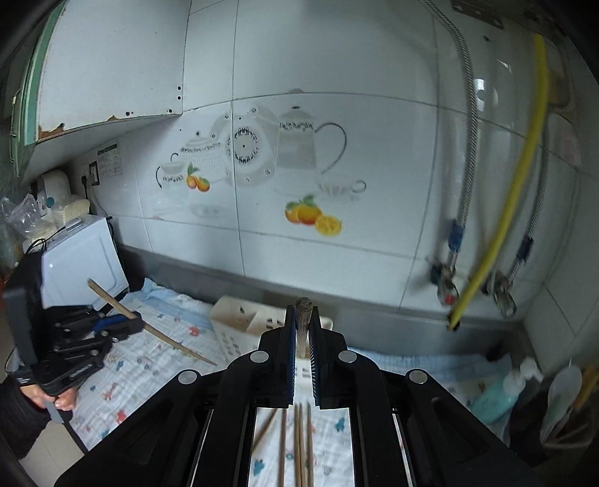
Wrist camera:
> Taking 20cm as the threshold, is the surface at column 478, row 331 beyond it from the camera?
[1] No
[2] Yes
2
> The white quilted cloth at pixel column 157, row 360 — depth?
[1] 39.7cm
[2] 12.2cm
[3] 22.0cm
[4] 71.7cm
1
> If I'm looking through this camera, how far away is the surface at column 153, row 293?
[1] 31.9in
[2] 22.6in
2
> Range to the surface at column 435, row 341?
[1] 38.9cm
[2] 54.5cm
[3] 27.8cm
1
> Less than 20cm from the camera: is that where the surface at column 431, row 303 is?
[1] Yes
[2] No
2
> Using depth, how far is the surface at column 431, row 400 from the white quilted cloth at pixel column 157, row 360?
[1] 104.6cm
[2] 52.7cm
2
